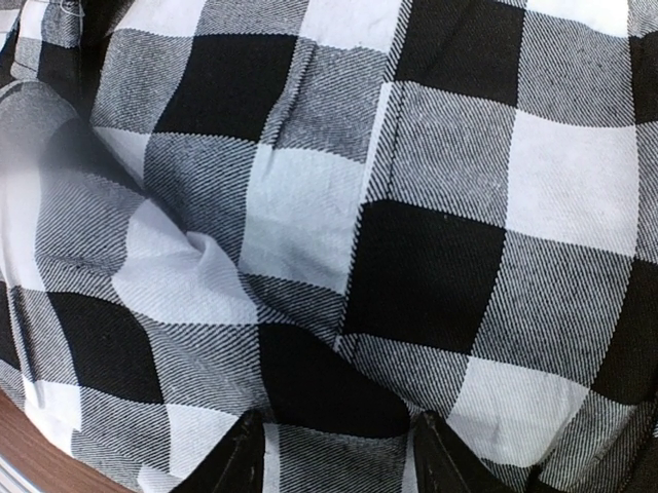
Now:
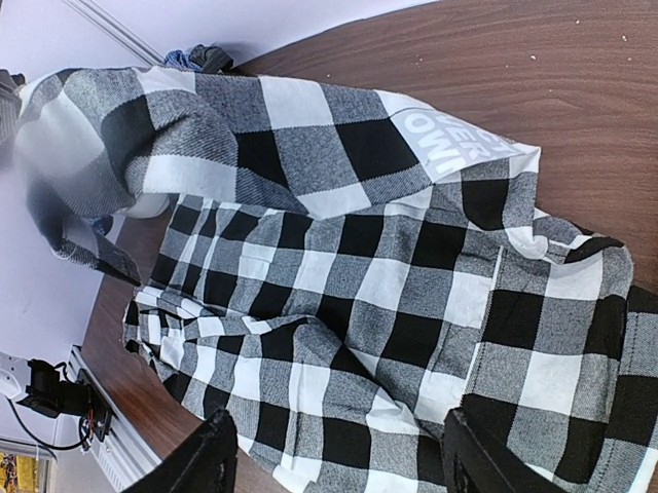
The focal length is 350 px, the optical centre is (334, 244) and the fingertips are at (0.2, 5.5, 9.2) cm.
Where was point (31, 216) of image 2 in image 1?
out of view
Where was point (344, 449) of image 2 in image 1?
[105, 362]
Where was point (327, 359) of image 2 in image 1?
[35, 151]
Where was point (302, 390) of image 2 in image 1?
[11, 237]
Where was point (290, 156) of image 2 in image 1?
out of view
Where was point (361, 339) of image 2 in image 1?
[115, 101]
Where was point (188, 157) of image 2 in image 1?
out of view
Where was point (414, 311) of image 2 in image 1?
[232, 28]
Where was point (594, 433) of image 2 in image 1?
out of view
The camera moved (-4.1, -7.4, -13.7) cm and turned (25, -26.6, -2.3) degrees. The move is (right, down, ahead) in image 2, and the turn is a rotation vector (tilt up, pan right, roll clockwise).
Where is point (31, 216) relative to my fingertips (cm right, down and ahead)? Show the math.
Same point in image 1: out of view, so can't triangulate
Estimated depth ≈ 9.0 cm
Right of the camera ≈ -10.7 cm
Down from the camera ≈ -1.0 cm
From the fingertips = (right, down, depth) − fingertips = (-10.7, -1.0, 9.0) − (0.2, 5.5, 9.2) = (-10.9, -6.5, -0.2) cm
Between the fingers? no
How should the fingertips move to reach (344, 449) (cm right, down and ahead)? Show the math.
Same point in image 1: (105, 362)
Lens distortion: too large to triangulate
Estimated depth ≈ 22.9 cm
Right of the camera ≈ 0.8 cm
Down from the camera ≈ 15.3 cm
From the fingertips = (right, down, depth) − fingertips = (0.8, 15.3, 22.9) − (0.2, 5.5, 9.2) = (0.6, 9.8, 13.7) cm
Between the fingers? no
